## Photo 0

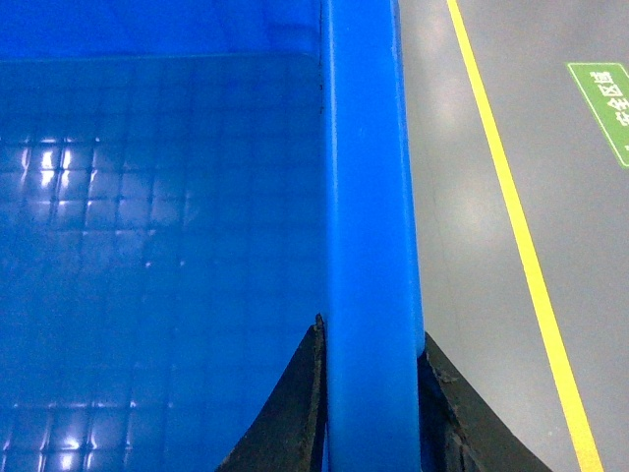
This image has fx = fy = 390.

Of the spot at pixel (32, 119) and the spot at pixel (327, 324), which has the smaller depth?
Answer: In the depth comparison of the spot at pixel (32, 119) and the spot at pixel (327, 324), the closer one is the spot at pixel (327, 324).
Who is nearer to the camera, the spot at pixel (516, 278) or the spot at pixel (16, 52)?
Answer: In the comparison between the spot at pixel (516, 278) and the spot at pixel (16, 52), the closer to the camera is the spot at pixel (16, 52).
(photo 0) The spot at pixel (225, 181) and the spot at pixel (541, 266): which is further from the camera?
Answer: Of the spot at pixel (225, 181) and the spot at pixel (541, 266), the one sitting further away is the spot at pixel (541, 266).
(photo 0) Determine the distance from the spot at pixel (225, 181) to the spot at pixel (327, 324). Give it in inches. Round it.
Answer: The real-world distance between the spot at pixel (225, 181) and the spot at pixel (327, 324) is approximately 7 inches.
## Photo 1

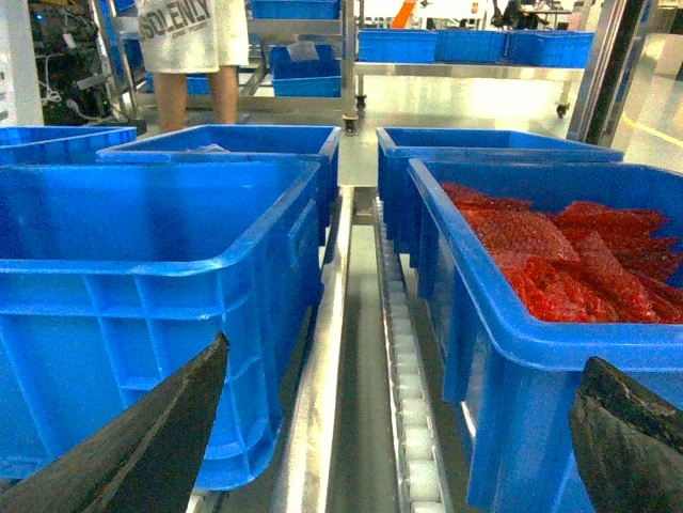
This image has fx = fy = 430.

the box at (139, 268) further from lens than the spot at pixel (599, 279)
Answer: no
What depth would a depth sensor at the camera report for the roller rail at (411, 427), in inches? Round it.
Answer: In this image, the depth of the roller rail at (411, 427) is roughly 14 inches.
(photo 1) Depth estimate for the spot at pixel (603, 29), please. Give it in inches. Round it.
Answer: In camera coordinates, the spot at pixel (603, 29) has a depth of 31 inches.
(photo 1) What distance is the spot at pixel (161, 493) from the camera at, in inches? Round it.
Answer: The spot at pixel (161, 493) appears at a camera distance of 3 inches.
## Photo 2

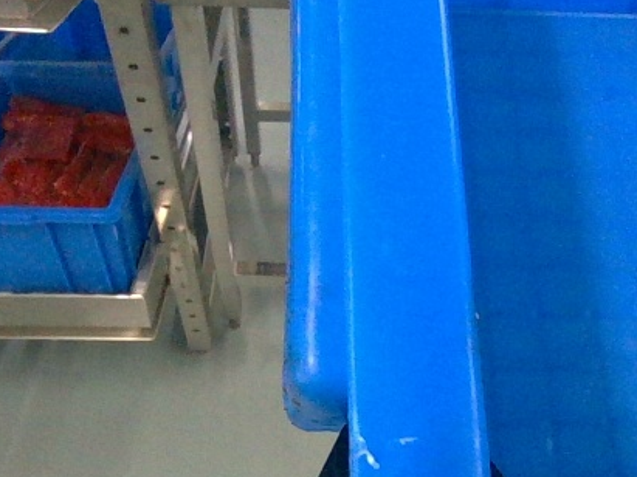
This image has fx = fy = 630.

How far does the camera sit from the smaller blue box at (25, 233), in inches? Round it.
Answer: Seen from the camera, the smaller blue box at (25, 233) lies at a depth of 37 inches.
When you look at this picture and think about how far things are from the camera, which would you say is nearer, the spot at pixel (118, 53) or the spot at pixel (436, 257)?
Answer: Between the spot at pixel (118, 53) and the spot at pixel (436, 257), the one that comes first in depth is the spot at pixel (436, 257).
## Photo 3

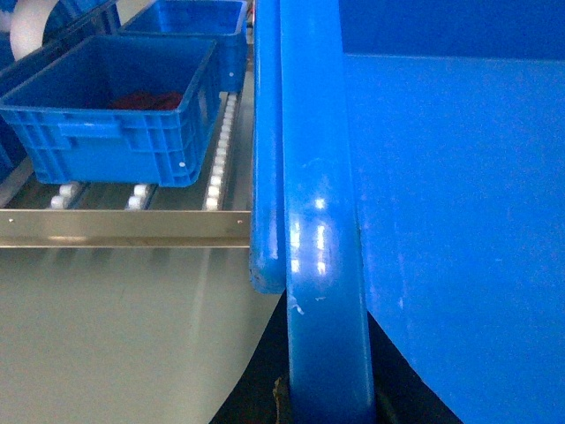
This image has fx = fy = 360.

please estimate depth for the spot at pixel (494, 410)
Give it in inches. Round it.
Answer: Relative to the camera, the spot at pixel (494, 410) sits at a depth of 8 inches.
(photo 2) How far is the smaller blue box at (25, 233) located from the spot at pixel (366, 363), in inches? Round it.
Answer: The spot at pixel (366, 363) lies at a distance from the smaller blue box at (25, 233) of about 38 inches.
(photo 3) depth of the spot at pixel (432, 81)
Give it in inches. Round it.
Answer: The z-distance from the camera to the spot at pixel (432, 81) is 11 inches.
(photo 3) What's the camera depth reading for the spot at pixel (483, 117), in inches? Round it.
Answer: The range from the camera to the spot at pixel (483, 117) is 11 inches.
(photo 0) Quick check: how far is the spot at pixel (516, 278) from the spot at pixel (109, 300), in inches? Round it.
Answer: Measured in 3D, the distance from the spot at pixel (516, 278) to the spot at pixel (109, 300) is 49 inches.
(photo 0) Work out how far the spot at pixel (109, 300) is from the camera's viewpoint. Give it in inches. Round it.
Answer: The distance from the camera to the spot at pixel (109, 300) is 9 inches.
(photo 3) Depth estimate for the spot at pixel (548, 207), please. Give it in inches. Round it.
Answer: The estimated depth of the spot at pixel (548, 207) from the camera is 10 inches.
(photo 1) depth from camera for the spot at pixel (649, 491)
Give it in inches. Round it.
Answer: The photo places the spot at pixel (649, 491) at a depth of 3 inches.
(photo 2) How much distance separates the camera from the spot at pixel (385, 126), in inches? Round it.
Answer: The depth at the spot at pixel (385, 126) is 3 inches.
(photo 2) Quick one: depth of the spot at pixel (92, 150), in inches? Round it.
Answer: In camera coordinates, the spot at pixel (92, 150) has a depth of 47 inches.
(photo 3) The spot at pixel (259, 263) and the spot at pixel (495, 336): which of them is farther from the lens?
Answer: Looking at the spot at pixel (259, 263) and the spot at pixel (495, 336), the one further back is the spot at pixel (495, 336).
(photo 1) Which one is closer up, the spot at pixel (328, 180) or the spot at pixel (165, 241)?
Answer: Comparing how far the spot at pixel (328, 180) and the spot at pixel (165, 241) are from the camera, the nearer is the spot at pixel (165, 241).
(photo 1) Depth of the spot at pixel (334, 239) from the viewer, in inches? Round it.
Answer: From where the picture was taken, the spot at pixel (334, 239) is about 28 inches away.
